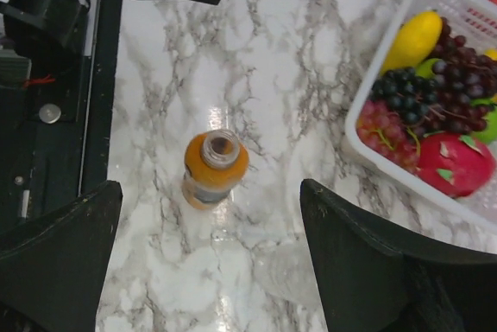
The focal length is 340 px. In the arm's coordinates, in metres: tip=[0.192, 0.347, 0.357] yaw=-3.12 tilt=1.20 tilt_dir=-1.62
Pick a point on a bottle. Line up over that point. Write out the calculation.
Bottle: at (216, 156)
Where the gripper would land: (178, 233)
Error right in the picture ≈ 0.022 m
Error up in the picture ≈ 0.052 m
Picture right, in the arm's axes = (cos(yaw), sin(yaw)) = (cos(-3.12), sin(-3.12)) = (-1.000, -0.022)
Picture up, in the arm's axes = (-sin(yaw), cos(yaw)) = (0.022, -1.000)
Move = error right * picture right + error up * picture up = 0.022 * (-1.000, -0.022) + 0.052 * (0.022, -1.000) = (-0.021, -0.052) m
New position = tip + move = (0.192, 0.347) + (-0.021, -0.052) = (0.171, 0.295) m
Length of the move = sqrt((-0.021)^2 + (-0.052)^2) = 0.056 m
Lined up already (within 0.02 m)? 0.056 >= 0.02, so no
